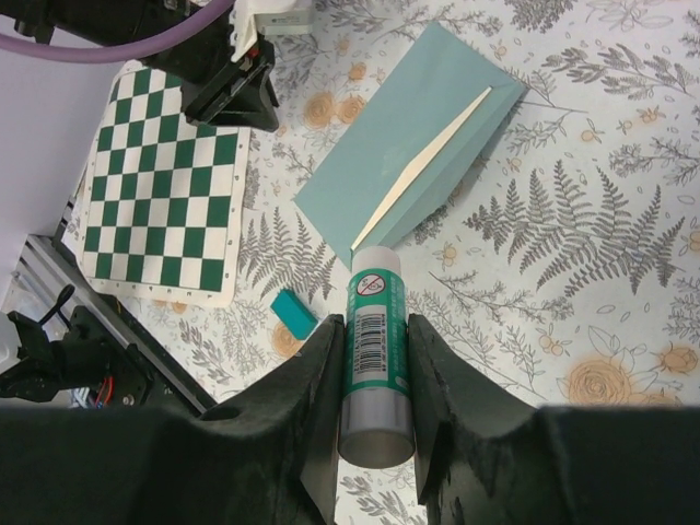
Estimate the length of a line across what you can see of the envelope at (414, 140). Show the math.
Physical span ≈ 21.9 cm
Edges: (332, 247), (481, 55)
Apparent span = √((481 − 332)² + (247 − 55)²) = 243 px
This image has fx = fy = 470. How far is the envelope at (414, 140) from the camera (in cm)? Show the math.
Depth = focal length × physical span ÷ apparent span = 470 × 21.9 ÷ 243 = 42.4 cm
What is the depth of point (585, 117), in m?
0.361
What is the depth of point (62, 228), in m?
0.748
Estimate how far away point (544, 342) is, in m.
0.360
